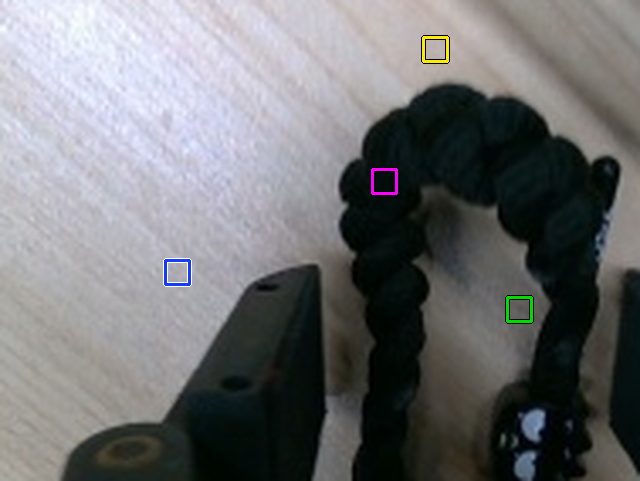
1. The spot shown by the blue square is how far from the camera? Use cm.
11.2 cm
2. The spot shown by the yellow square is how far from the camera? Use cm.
9.9 cm
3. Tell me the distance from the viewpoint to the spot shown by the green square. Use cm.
10.3 cm
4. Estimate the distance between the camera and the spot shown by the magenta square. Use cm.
8.2 cm
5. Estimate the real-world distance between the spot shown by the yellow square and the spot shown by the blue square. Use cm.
4.9 cm
